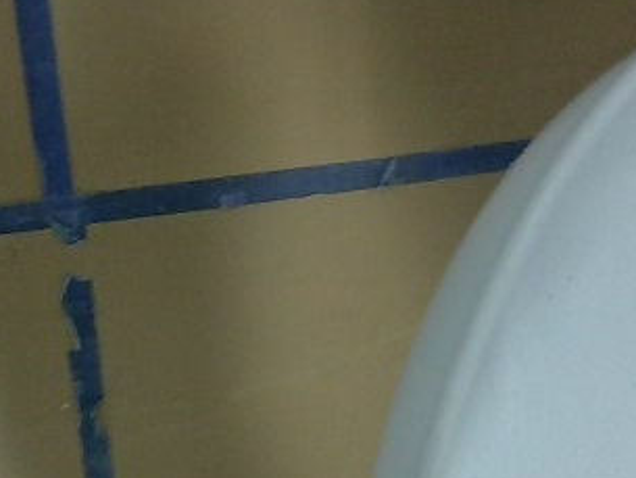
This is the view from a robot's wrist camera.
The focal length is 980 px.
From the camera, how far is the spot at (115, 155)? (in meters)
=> 0.315m
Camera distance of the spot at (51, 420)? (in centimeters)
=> 32.9cm
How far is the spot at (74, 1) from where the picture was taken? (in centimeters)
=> 30.0cm
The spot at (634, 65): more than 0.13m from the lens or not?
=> yes
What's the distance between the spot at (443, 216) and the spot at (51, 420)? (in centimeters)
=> 15.4cm
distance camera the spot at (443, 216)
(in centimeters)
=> 34.8cm
